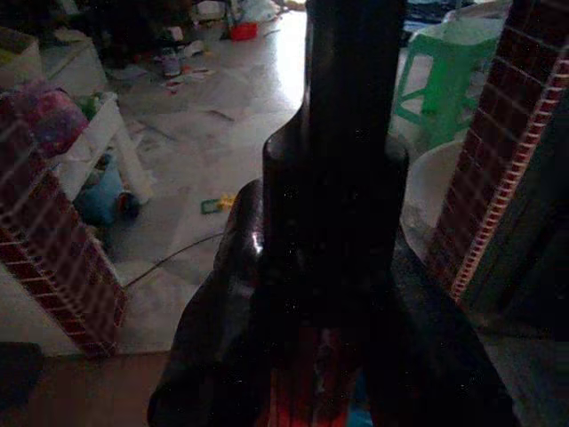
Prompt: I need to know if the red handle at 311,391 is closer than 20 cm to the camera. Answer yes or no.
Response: yes

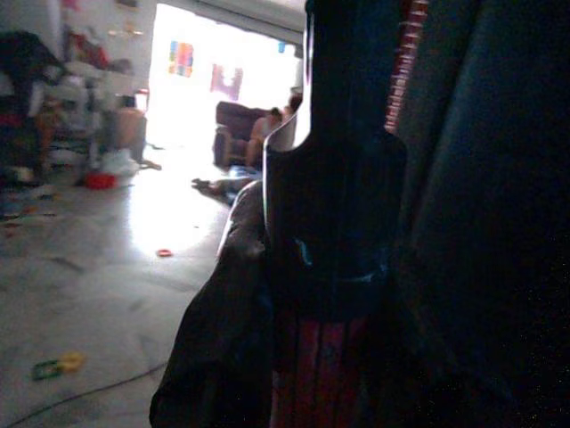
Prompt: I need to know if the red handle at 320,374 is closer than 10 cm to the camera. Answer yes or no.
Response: yes

